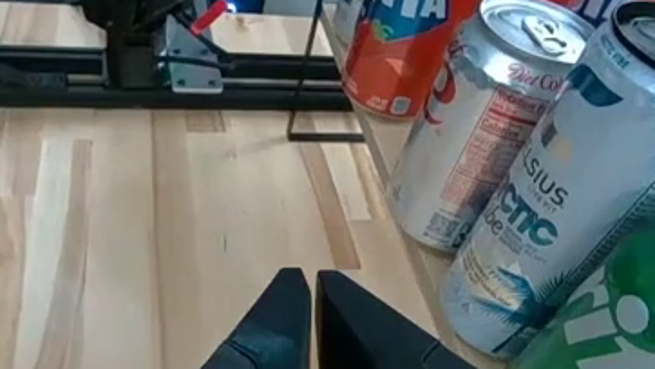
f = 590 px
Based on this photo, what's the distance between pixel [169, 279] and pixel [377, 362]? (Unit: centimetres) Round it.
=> 39 cm
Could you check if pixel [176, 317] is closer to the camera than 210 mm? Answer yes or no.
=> no
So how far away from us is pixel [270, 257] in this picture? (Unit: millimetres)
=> 477 mm
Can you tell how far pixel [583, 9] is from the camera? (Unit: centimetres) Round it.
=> 39 cm
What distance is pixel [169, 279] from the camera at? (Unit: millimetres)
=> 439 mm
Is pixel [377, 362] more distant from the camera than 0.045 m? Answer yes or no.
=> yes
